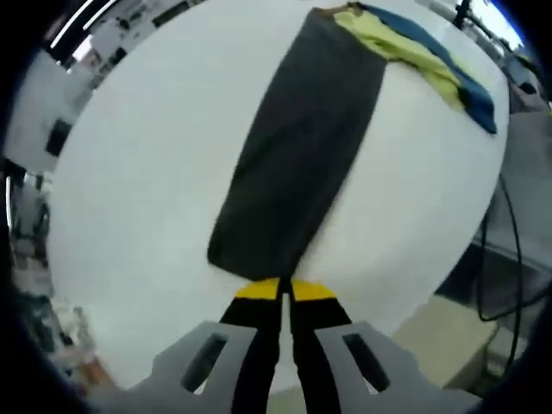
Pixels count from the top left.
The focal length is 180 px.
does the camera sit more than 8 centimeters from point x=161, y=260 Yes
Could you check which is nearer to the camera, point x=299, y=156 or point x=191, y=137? Point x=299, y=156
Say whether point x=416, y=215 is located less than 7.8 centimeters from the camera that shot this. No
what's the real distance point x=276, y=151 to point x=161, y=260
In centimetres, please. Roughly 16.9 centimeters
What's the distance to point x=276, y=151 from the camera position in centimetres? Roughly 16.6 centimeters
